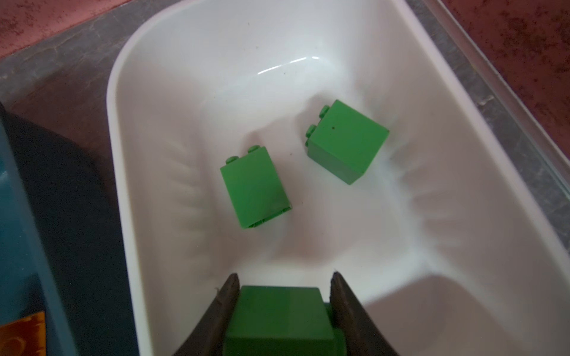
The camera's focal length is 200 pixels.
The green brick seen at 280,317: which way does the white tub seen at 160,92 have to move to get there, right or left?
right

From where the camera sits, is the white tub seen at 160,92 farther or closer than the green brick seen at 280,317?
farther

